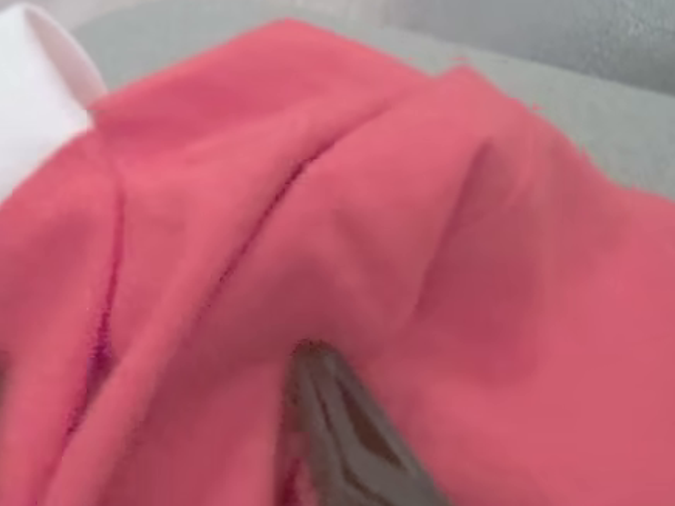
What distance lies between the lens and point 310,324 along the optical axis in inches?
4.10

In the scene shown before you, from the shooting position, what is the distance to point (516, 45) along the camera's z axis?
573 mm

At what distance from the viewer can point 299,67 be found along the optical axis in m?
0.113

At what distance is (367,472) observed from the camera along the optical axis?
0.083m

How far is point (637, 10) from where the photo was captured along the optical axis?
52.0 centimetres

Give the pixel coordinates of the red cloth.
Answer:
[229,412]

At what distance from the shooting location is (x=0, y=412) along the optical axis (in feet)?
0.285
